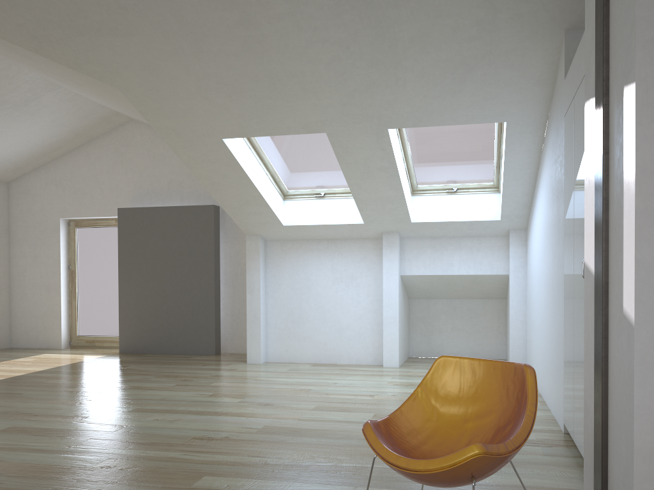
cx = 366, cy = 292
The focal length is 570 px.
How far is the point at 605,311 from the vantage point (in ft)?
6.21

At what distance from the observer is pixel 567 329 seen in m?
3.85

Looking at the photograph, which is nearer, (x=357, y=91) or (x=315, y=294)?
(x=357, y=91)

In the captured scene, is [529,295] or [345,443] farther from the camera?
[529,295]

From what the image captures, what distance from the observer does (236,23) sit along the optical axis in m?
4.13

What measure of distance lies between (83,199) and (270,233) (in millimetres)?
3836

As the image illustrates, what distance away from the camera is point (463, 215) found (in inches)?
266

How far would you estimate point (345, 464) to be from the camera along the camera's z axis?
3371 millimetres

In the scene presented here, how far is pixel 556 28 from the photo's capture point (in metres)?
3.97

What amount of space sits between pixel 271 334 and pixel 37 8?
15.0 ft

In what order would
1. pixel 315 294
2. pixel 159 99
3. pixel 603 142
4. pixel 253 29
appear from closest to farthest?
pixel 603 142 < pixel 253 29 < pixel 159 99 < pixel 315 294

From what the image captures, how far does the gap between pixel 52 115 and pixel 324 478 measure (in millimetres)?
7381

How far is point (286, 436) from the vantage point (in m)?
3.98

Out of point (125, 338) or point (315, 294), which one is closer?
point (315, 294)

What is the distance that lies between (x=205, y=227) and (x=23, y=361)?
310 centimetres

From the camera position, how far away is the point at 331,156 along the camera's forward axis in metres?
6.36

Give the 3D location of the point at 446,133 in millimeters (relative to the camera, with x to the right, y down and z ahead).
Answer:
(820, -1627, 5819)

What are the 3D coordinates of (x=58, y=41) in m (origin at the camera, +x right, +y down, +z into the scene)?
(-2.41, -1.96, 4.43)

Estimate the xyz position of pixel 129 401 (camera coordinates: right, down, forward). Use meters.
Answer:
(-2.16, 1.00, 5.17)

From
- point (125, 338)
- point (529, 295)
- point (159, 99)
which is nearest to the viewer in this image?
point (159, 99)

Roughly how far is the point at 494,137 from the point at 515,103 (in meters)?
1.08

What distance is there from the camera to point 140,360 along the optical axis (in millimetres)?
7954

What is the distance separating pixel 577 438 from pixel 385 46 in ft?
10.0
